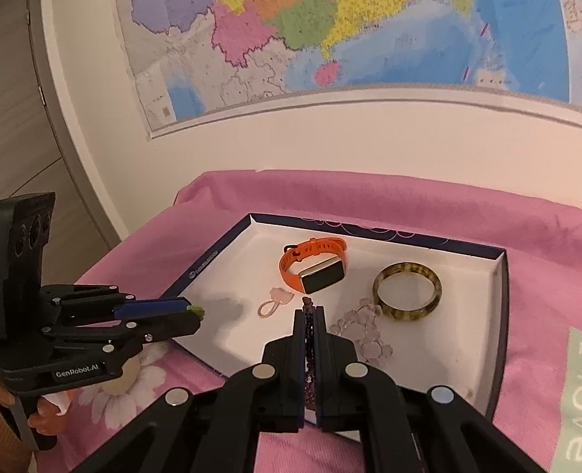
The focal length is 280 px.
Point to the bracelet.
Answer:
(310, 343)

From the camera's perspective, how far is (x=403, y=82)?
9.78 inches

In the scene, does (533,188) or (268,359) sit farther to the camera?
(533,188)

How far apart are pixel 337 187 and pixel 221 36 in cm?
29.6

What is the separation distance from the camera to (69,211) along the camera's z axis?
98.9 cm

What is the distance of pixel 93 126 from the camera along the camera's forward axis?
0.84 metres

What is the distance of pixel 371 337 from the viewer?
0.656 feet

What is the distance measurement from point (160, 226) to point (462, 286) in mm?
488

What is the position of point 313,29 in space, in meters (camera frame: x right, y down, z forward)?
(0.023, -0.247, 0.260)

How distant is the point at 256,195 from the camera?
45.3 cm

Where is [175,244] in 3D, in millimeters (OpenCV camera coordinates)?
(-183, 11, 409)

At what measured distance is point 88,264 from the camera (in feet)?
3.60

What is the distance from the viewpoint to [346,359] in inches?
3.23

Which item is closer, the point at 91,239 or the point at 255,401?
the point at 255,401

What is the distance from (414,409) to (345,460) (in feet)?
0.39

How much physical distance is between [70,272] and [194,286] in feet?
3.94

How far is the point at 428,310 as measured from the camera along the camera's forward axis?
0.651 ft

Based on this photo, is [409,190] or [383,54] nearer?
[383,54]
